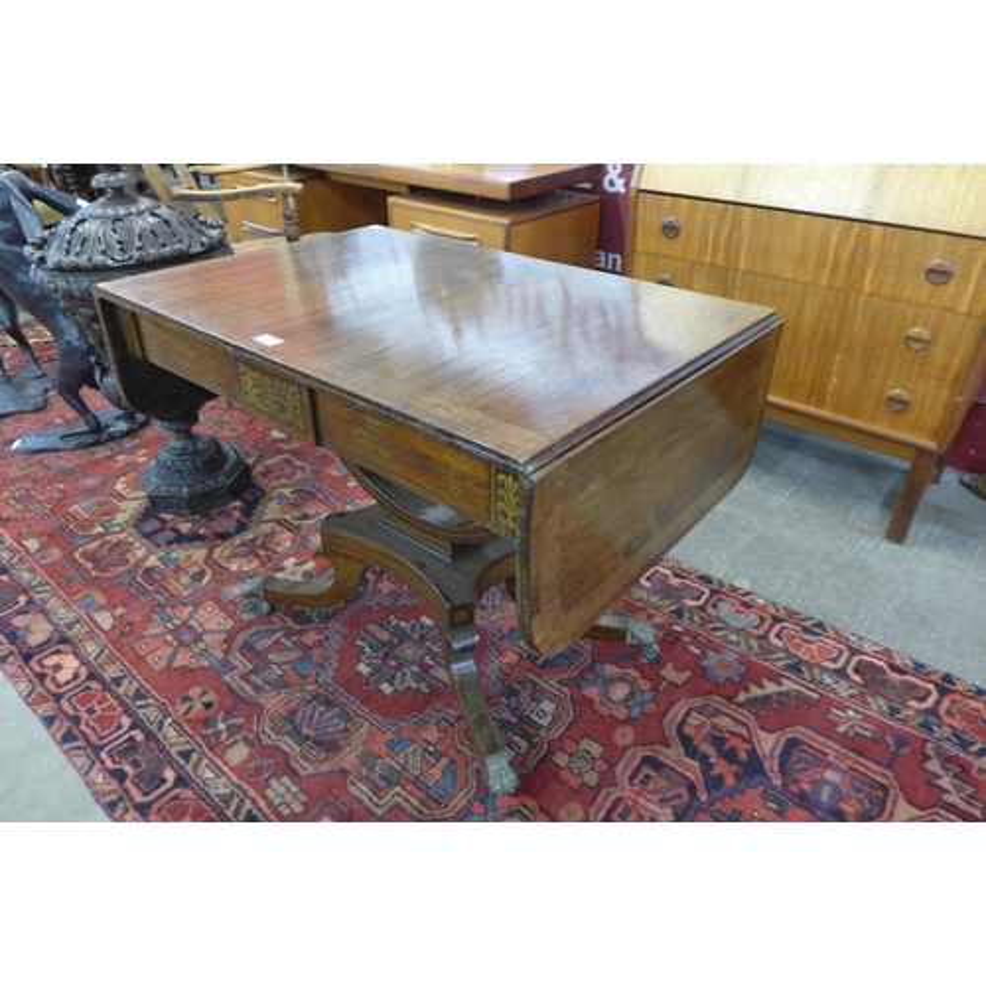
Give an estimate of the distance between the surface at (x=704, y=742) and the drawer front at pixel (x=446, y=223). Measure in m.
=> roughly 1.42 m
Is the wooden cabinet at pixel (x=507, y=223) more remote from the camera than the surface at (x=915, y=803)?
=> yes
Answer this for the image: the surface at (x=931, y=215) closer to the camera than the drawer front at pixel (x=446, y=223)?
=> yes
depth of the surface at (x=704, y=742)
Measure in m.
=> roughly 1.80 m
